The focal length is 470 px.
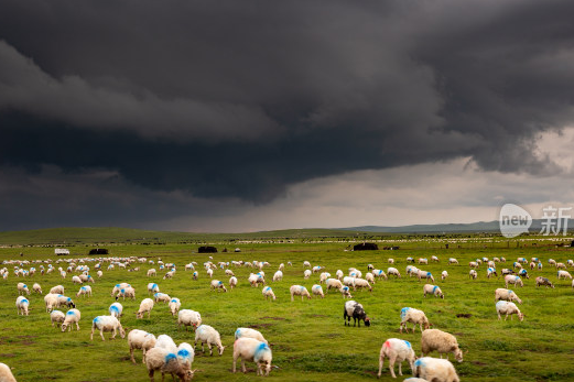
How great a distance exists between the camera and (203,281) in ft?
181

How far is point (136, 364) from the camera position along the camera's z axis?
20.9m

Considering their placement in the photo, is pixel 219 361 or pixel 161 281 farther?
pixel 161 281

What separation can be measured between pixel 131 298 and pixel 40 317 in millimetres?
8390

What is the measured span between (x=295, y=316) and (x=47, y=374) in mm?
16632

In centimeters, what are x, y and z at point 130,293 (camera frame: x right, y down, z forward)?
(-1348, 896, 4084)

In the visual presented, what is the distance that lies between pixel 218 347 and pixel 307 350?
14.8ft

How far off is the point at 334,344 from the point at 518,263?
167 ft

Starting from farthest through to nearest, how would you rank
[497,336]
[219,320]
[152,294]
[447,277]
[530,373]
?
1. [447,277]
2. [152,294]
3. [219,320]
4. [497,336]
5. [530,373]

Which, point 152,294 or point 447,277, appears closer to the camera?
point 152,294

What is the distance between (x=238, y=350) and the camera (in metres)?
19.3

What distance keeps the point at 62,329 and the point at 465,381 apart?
23.7 meters

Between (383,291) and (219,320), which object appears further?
(383,291)

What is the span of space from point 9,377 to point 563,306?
1340 inches

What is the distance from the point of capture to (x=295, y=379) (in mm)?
17823

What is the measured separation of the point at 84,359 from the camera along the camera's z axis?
72.1ft

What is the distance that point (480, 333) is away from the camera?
2605 centimetres

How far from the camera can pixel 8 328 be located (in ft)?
97.9

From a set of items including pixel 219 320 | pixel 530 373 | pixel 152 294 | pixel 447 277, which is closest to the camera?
pixel 530 373

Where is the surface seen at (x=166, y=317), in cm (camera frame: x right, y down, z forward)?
(-816, 872, 3205)

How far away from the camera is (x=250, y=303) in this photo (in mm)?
37513

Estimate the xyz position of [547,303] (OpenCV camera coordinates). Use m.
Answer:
(19.69, 8.56, 34.63)

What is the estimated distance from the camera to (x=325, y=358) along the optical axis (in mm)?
20949
